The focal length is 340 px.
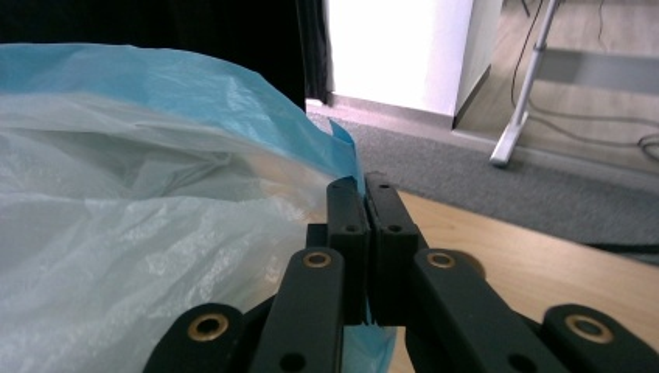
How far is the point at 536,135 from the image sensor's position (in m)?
1.617

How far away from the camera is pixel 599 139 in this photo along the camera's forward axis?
1559mm

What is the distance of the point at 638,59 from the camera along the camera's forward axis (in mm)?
1301

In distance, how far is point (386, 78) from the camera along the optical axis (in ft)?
5.749

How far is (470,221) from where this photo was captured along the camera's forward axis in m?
0.372

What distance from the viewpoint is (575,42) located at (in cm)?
249.7

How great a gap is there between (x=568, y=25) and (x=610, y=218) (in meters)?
2.403

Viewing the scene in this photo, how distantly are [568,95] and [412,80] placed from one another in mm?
970

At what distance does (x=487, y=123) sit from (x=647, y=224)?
2.557 ft

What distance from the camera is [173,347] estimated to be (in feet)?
0.165

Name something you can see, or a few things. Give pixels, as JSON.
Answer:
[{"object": "bag", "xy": [342, 156]}]

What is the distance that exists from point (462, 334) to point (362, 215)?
1.68 inches

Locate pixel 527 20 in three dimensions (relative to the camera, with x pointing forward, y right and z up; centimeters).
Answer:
(303.5, 180.2, 149.4)

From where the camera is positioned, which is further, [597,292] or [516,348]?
[597,292]

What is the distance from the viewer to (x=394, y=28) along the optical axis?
5.181ft

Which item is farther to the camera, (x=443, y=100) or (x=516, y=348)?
(x=443, y=100)

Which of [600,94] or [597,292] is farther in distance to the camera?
[600,94]

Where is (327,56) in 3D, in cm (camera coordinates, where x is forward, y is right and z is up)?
(179.7, -0.8, 68.8)
